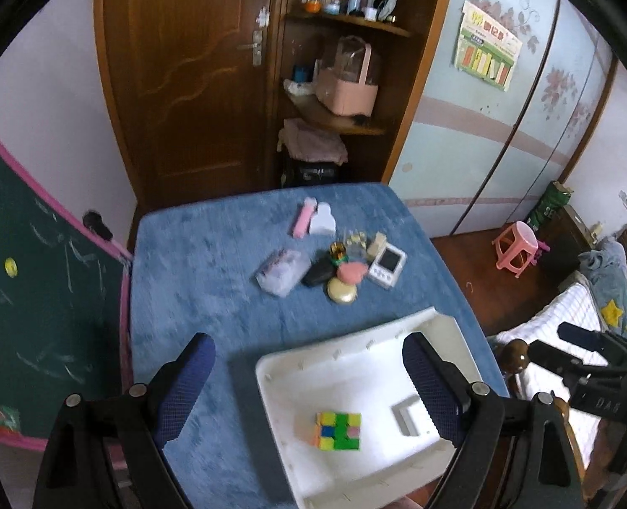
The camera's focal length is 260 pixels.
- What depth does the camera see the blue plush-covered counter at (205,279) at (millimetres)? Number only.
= 431
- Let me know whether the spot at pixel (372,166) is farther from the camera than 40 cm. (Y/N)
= Y
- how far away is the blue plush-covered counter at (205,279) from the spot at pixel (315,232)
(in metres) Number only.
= 0.236
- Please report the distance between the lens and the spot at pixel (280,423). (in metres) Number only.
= 0.304
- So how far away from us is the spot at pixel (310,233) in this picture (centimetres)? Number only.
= 52.8
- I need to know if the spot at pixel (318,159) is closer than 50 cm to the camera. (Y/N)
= N
